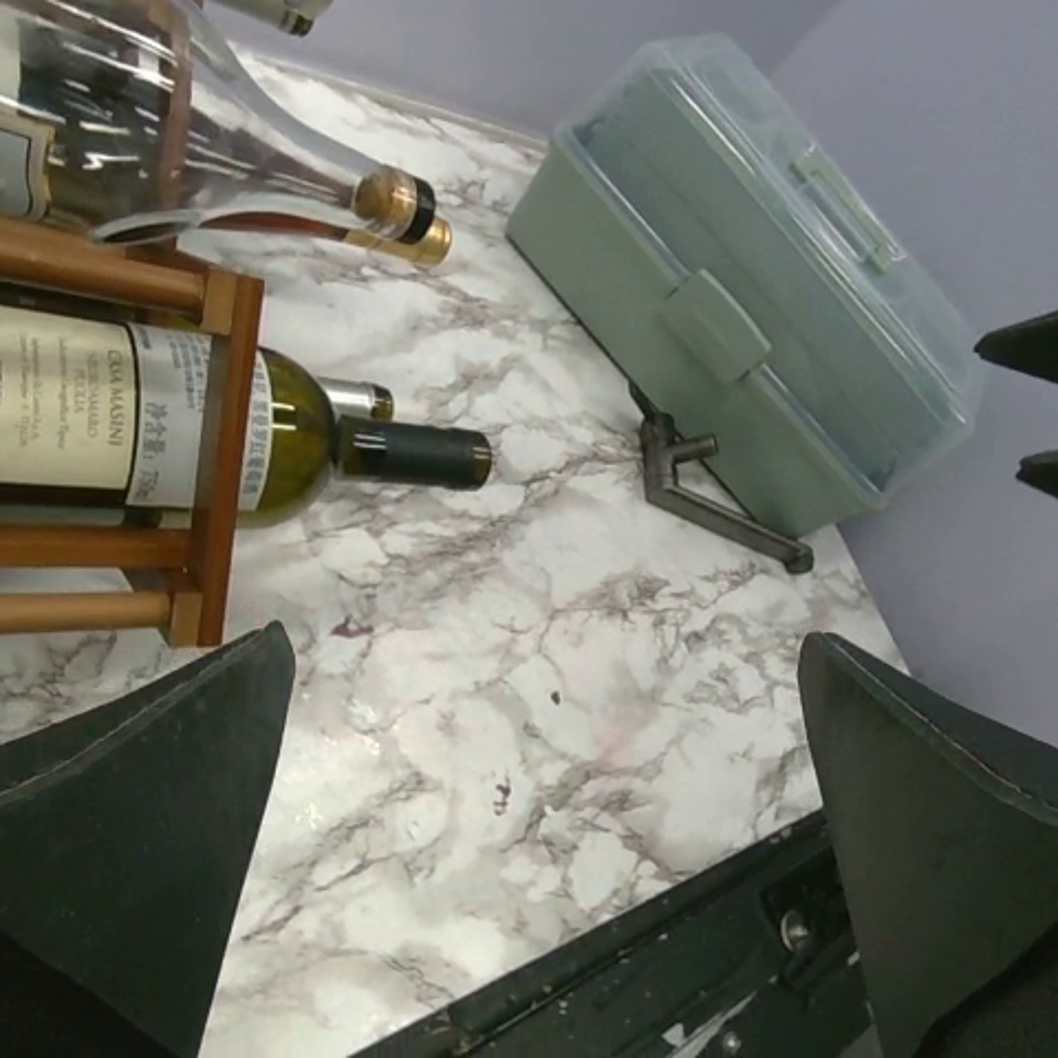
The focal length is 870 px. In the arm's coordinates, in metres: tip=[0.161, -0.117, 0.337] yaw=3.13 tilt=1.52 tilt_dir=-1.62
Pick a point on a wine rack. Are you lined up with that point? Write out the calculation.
Wine rack: pixel (175, 567)
Spot straight below the gripper: (96, 951)
Offset right in the image ≈ -0.039 m (measured in the arm's xy plane; from this camera angle, the point appears right of the landing spot)
Offset up in the image ≈ 0.094 m
Image right, in the arm's axes = (cos(yaw), sin(yaw)) = (cos(3.13), sin(3.13)) = (-1.000, 0.012)
Image up, in the arm's axes = (-sin(yaw), cos(yaw)) = (-0.012, -1.000)
Move = offset right × image right + offset up × image up = -0.039 × (-1.000, 0.012) + 0.094 × (-0.012, -1.000) = (0.038, -0.094) m
Goal = tip + move = (0.161, -0.117) + (0.038, -0.094) = (0.199, -0.211) m
Length of the move = √(0.038² + (-0.094)²) = 0.101 m
Lined up (within 0.02 m)? 0.101 ≥ 0.02, so no
